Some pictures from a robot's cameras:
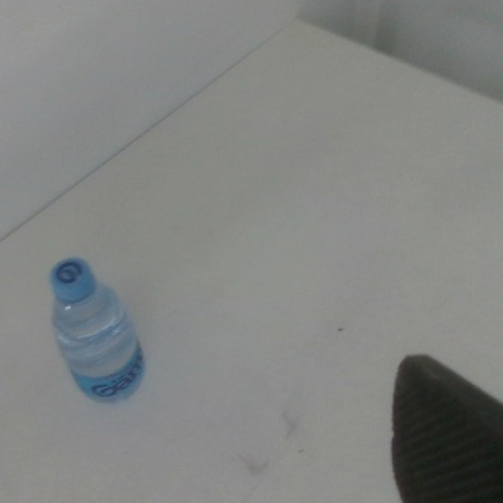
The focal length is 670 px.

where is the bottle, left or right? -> Left
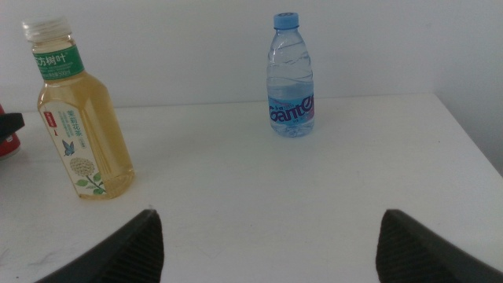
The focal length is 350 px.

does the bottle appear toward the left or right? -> Left
